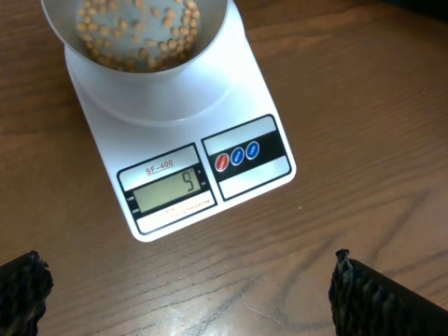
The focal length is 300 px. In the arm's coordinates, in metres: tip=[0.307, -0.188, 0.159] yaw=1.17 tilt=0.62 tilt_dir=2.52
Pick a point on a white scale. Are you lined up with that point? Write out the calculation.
White scale: at (187, 129)
Spot straight below the gripper: (162, 237)
Offset right in the picture ≈ 0.017 m
Offset up in the picture ≈ 0.088 m
Picture right, in the arm's axes = (cos(yaw), sin(yaw)) = (cos(1.17), sin(1.17)) = (0.390, 0.921)
Picture up, in the arm's axes = (-sin(yaw), cos(yaw)) = (-0.921, 0.390)
Move = offset right · picture right + offset up · picture up = 0.017 · (0.390, 0.921) + 0.088 · (-0.921, 0.390) = (-0.074, 0.050) m
Target = tip + move = (0.307, -0.188) + (-0.074, 0.050) = (0.233, -0.138) m
Distance to move = √((-0.074)² + 0.050²) = 0.089 m
Lined up (within 0.02 m)? 0.089 ≥ 0.02, so no
